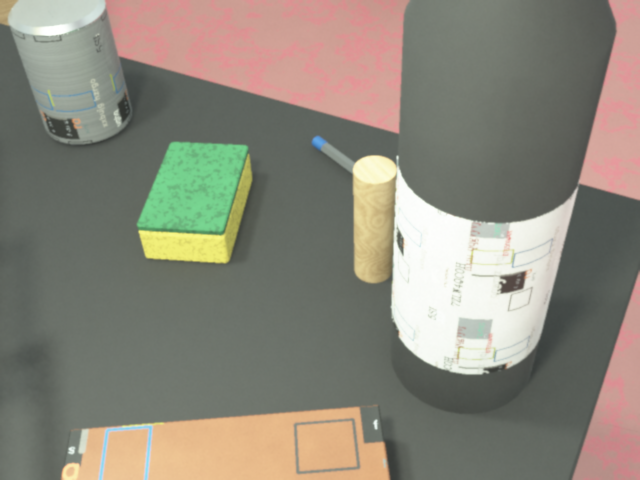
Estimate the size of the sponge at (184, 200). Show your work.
True size ≈ 7.0 cm
Edge pixels: (148, 198), (244, 204)
Size in the image = √((244 - 148)² + (204 - 198)²) = 96 px
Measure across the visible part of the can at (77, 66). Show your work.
True size ≈ 7.2 cm
Edge pixels: (28, 79), (118, 56)
Size in the image = √((118 - 28)² + (79 - 56)²) = 93 px
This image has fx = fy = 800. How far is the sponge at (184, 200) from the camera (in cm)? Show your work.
Distance = focal length × true size / size in the image = 800 × 7.0 / 96 = 58.3 cm
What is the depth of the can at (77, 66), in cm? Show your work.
Distance = focal length × true size / size in the image = 800 × 7.2 / 93 = 61.9 cm
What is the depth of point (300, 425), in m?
0.43
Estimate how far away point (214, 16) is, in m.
2.22
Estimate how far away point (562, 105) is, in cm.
31.8
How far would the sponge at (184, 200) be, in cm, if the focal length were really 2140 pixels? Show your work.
Distance = focal length × true size / size in the image = 2140 × 7.0 / 96 = 156.0 cm
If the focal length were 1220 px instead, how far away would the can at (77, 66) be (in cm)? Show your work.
Distance = focal length × true size / size in the image = 1220 × 7.2 / 93 = 94.5 cm
